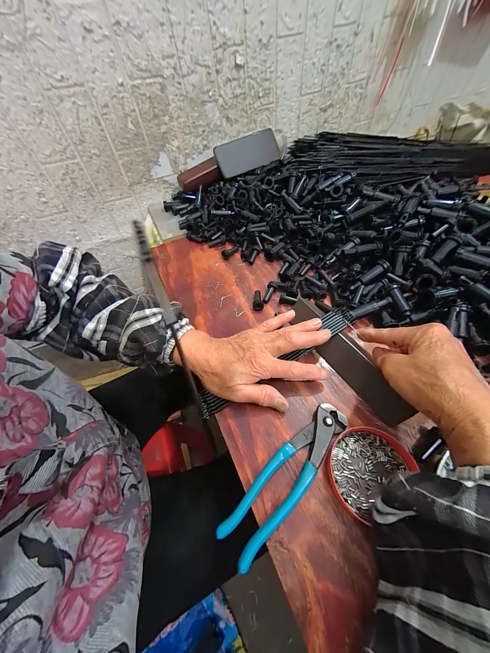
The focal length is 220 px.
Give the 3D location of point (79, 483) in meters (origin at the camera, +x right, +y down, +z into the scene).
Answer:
(-0.134, 0.128, 0.176)

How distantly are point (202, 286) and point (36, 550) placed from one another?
0.339 m

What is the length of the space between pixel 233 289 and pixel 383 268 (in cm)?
24.5

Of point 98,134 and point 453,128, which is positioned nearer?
point 98,134

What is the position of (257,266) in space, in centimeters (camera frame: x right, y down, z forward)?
(2.5, -11.6, 41.9)

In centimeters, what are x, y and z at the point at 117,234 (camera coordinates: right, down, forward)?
(-37.8, -27.3, 64.1)

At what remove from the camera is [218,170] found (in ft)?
1.866

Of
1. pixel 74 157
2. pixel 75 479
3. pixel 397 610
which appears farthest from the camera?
pixel 74 157

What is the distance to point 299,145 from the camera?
620 mm

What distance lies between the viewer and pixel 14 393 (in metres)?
0.164

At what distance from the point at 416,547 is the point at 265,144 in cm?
77.4

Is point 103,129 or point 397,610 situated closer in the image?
point 397,610

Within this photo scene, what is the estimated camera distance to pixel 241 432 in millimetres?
250

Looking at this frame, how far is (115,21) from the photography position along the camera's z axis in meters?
0.400

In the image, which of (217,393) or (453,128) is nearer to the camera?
(217,393)

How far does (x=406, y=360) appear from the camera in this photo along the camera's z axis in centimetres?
19.3

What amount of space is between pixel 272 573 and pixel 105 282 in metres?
1.018

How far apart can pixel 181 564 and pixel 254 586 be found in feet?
2.142

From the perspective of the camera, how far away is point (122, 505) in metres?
0.213

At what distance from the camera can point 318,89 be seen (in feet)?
1.984

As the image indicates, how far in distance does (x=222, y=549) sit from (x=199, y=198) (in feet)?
2.325

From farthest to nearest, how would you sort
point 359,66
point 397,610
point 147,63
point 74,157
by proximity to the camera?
point 359,66 → point 74,157 → point 147,63 → point 397,610

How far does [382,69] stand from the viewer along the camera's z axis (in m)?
0.631
